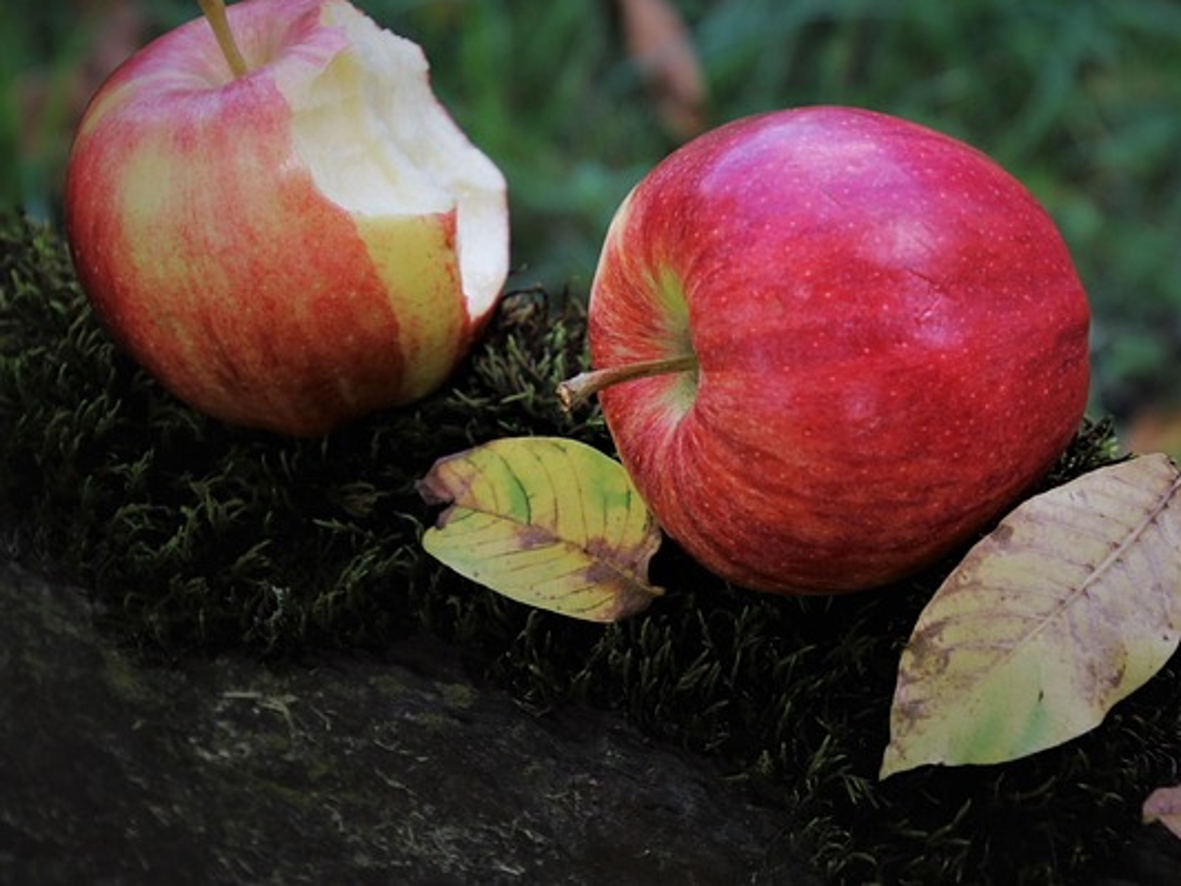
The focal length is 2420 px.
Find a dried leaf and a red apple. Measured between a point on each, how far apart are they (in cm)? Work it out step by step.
Dried leaf: at (1048, 620), depth ≈ 36.1 cm
Red apple: at (835, 347), depth ≈ 36.1 cm
Difference across the image ≈ 5.2 cm
Depth difference = 36.1 − 36.1 = 0.0 cm
Distance = √(difference across the image² + depth difference²) = √(5.2² + 0.0²) = 5.2 cm
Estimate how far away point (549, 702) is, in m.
0.389
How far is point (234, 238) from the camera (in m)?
0.388
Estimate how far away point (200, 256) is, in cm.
38.9
